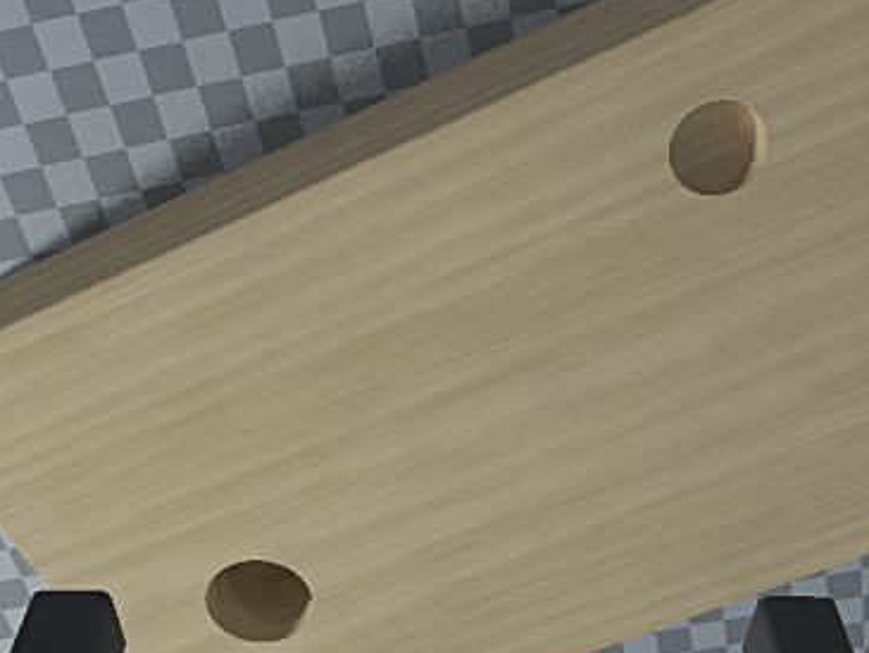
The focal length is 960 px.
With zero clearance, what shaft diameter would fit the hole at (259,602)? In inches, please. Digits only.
0.9
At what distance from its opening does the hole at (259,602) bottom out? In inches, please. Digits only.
0.8
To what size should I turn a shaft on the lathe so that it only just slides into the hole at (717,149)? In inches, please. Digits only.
0.7
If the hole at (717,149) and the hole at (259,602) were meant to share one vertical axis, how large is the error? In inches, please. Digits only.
5.4
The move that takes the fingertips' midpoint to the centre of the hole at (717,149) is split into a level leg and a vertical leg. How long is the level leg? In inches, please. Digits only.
2.7
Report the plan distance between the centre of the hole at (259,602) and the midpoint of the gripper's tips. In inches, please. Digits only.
2.7
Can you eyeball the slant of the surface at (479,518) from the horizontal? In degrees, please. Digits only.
0
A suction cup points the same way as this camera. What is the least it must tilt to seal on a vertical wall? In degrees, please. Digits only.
63
